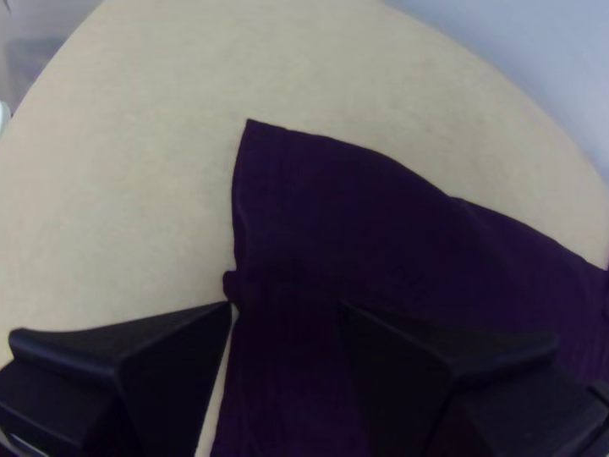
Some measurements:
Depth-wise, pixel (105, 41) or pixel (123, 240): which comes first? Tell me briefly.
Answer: Pixel (123, 240), it seems.
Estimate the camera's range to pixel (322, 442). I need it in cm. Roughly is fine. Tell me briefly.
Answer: I'd estimate 12 centimetres.
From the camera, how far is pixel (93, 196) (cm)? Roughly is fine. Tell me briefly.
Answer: Depth: 13 centimetres.
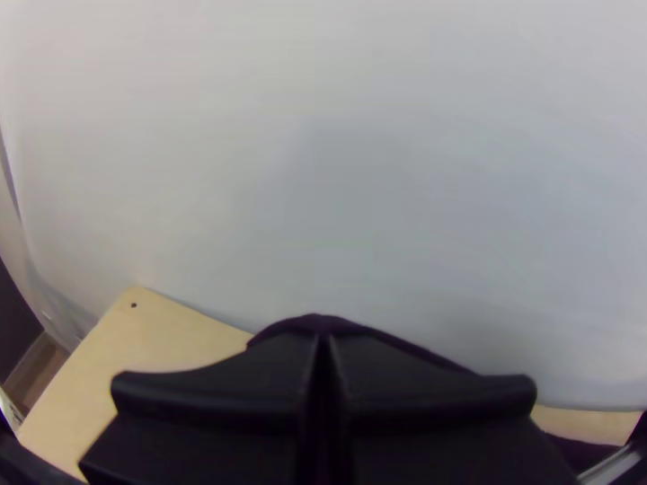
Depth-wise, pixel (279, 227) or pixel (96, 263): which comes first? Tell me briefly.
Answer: Pixel (279, 227), it seems.
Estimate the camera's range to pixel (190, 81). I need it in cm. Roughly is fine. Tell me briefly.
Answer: I'd estimate 16 centimetres.
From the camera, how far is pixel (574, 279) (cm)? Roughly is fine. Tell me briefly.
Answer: Depth: 18 centimetres.
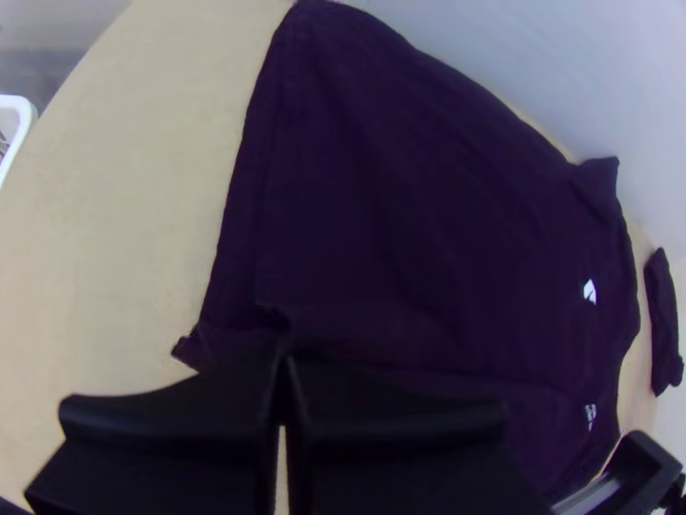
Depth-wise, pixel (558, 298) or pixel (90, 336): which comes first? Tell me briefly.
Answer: Pixel (90, 336), it seems.
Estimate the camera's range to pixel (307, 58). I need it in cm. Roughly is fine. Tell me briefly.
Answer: I'd estimate 27 centimetres.
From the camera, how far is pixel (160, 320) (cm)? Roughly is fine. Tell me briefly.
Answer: Depth: 20 centimetres.
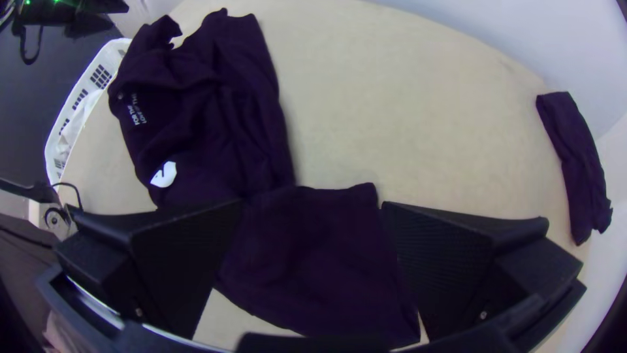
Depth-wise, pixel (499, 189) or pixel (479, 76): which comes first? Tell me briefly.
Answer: Pixel (499, 189), it seems.
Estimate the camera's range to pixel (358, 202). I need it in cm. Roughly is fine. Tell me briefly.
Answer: I'd estimate 22 centimetres.
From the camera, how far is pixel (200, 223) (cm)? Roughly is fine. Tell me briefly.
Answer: Depth: 7 centimetres.
